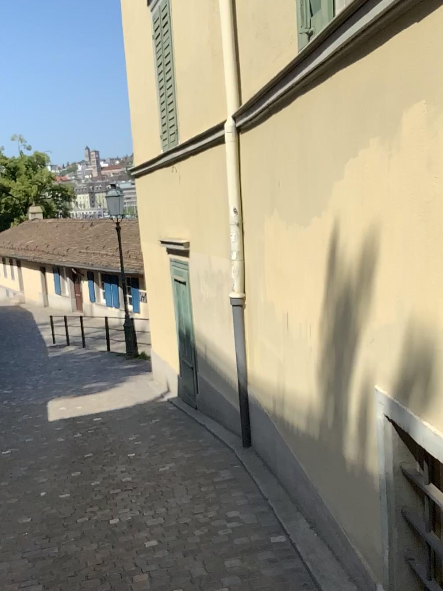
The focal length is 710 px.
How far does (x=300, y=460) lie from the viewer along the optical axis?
4242 millimetres

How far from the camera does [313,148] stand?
3.58 m

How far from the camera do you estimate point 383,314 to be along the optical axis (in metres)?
2.60

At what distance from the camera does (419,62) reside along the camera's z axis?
220cm

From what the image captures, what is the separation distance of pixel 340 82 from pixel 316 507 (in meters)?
2.34

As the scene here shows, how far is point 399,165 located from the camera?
7.83 feet

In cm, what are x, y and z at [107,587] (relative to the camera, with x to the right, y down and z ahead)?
(-58, 149, 360)

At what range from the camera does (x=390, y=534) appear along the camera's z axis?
2759 millimetres

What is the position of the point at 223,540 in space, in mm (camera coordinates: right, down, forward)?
(13, 1418, 4049)

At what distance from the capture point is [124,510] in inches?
191

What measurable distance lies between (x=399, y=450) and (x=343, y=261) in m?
0.89

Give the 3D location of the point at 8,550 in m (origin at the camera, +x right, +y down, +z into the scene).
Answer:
(-1.31, 1.57, 4.36)

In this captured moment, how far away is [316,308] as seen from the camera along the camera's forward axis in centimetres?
358

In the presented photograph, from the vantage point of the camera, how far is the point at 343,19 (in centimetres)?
288
